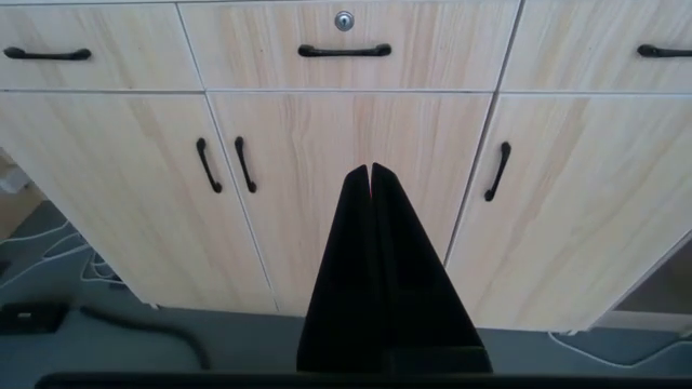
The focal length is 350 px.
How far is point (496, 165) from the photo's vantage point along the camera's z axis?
1.783 feet

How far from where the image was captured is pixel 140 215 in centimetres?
67.2

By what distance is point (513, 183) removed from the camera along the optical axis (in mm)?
572

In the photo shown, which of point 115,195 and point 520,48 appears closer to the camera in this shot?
point 520,48

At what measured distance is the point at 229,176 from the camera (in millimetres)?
569

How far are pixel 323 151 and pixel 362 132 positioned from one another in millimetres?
67

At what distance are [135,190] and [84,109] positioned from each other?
172 mm

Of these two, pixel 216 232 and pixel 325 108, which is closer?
pixel 325 108

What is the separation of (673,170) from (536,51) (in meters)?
0.361

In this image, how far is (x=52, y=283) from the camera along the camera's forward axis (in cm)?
120.6

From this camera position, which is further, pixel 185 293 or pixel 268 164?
pixel 185 293

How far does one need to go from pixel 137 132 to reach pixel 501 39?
0.499m

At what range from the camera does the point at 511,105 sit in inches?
18.20

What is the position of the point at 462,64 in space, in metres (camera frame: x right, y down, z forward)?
(0.141, -0.157, 0.419)

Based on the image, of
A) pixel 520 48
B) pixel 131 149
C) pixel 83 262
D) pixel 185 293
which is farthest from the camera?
pixel 83 262

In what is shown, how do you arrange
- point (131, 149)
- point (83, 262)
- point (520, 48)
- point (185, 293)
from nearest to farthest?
point (520, 48) → point (131, 149) → point (185, 293) → point (83, 262)

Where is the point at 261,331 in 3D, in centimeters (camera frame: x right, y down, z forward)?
(-25.0, 40.8, 105.9)

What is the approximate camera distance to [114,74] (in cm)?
43.8

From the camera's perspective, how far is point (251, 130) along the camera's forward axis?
0.497 metres

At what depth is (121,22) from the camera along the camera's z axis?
388 mm

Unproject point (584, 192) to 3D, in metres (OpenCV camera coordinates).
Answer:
(0.409, -0.005, 0.595)

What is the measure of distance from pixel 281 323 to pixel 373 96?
0.839 metres

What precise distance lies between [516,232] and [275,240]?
0.469m
